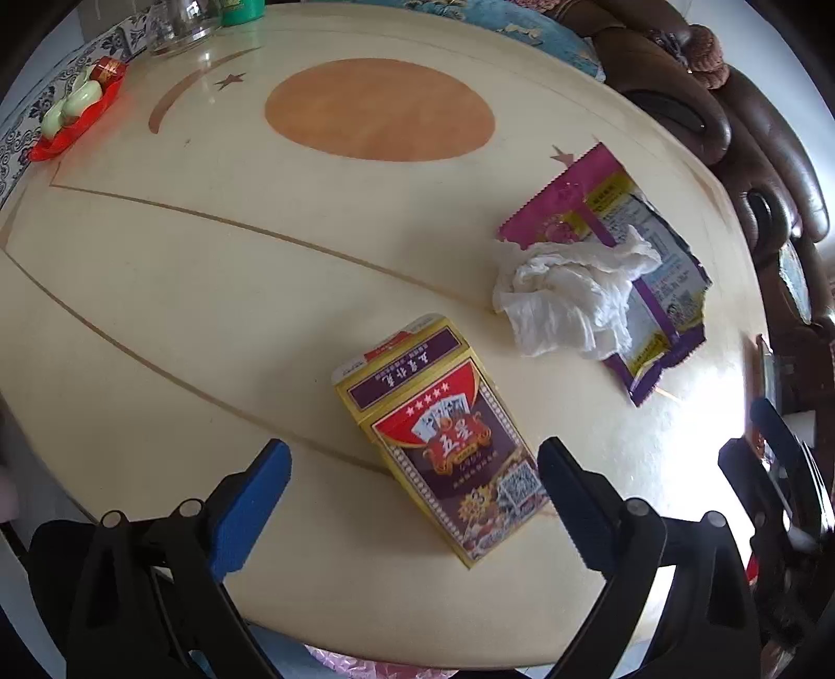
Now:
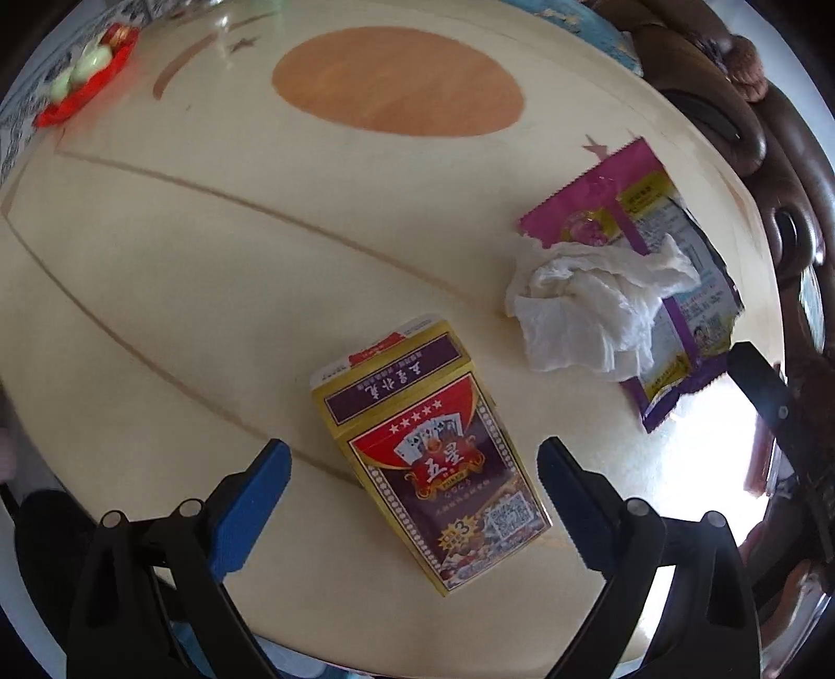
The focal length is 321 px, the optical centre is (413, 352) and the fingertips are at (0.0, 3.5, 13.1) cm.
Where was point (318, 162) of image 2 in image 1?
[315, 189]
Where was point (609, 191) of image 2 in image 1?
[576, 195]
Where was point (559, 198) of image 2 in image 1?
[532, 206]
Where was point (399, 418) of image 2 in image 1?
[414, 401]
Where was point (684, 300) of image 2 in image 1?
[653, 282]
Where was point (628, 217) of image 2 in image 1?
[595, 216]
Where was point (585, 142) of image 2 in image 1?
[552, 152]
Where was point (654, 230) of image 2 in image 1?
[619, 224]
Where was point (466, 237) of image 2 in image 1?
[454, 247]
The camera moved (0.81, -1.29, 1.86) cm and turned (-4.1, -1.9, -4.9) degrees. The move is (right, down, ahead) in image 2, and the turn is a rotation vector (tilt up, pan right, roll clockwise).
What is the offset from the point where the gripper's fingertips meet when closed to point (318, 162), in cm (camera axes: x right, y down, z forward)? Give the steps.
Match in image 1: (315, 189)
Lens distortion: too large to triangulate
Depth by eye ≈ 15.3 cm
Right of the camera ≈ -5.4 cm
Down from the camera ≈ -10.8 cm
From the fingertips = (right, down, depth) − fingertips = (-5.4, -10.8, 15.3) − (0.0, 3.5, 13.1) = (-5.4, -14.3, 2.2) cm
Between the fingers? no
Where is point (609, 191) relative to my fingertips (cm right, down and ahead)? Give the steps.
Match in image 1: (576, 195)
Lens distortion: too large to triangulate
Depth by eye ≈ 14.4 cm
Right of the camera ≈ 11.4 cm
Down from the camera ≈ -9.3 cm
From the fingertips = (right, down, depth) − fingertips = (11.4, -9.3, 14.4) − (0.0, 3.5, 13.1) = (11.4, -12.8, 1.3) cm
Between the fingers? no
